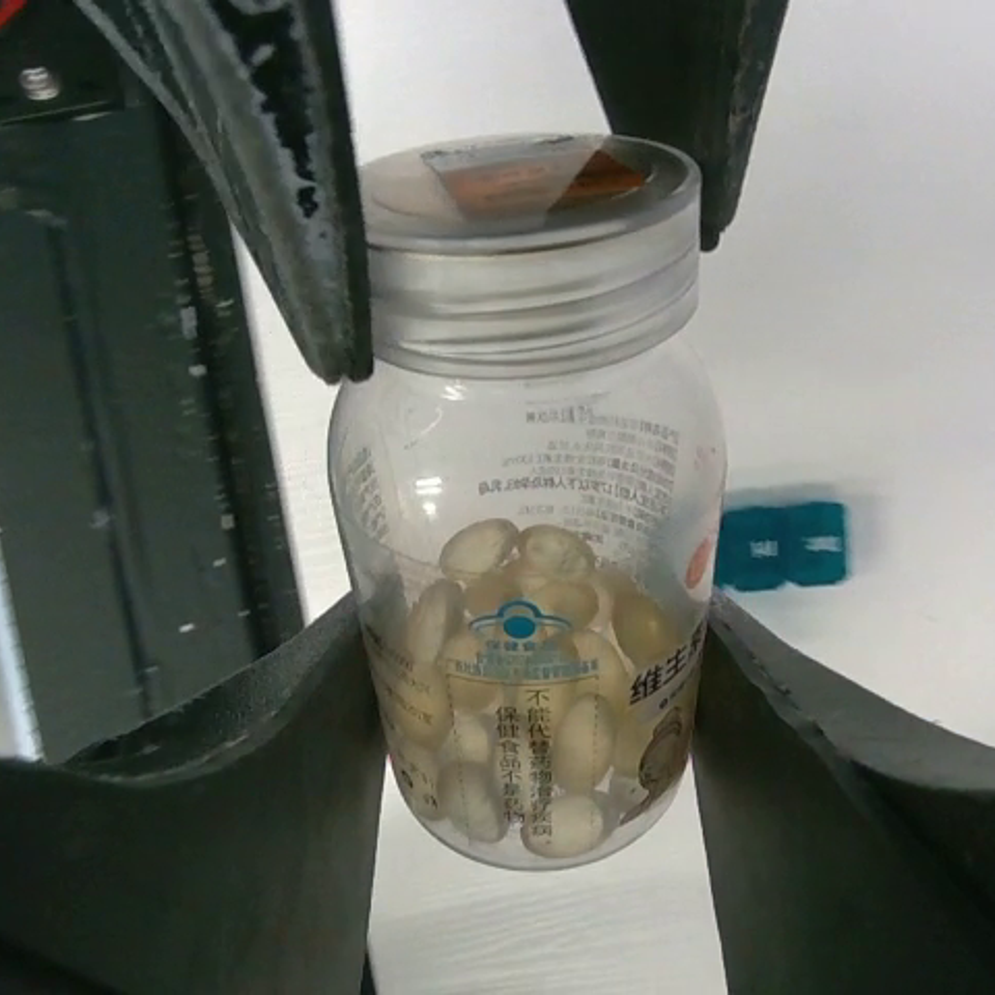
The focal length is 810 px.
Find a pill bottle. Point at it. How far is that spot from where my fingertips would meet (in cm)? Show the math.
Where the fingertips would meet: pixel (539, 594), depth: about 14.9 cm
Pill bottle: pixel (529, 450), depth: about 8.9 cm
Forward = object depth - fingertip depth = 8.9 - 14.9 = -6.0 cm
Right of the fingertips: about -0.1 cm
Down from the fingertips: about -2.2 cm
Distance = sqrt(forward^2 + right^2 + down^2) = sqrt((-6.0)^2 + (-0.1)^2 + (-2.2)^2) = 6.4 cm
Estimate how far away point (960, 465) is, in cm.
40.4
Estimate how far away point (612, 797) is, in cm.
11.7
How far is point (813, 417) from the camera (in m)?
0.40
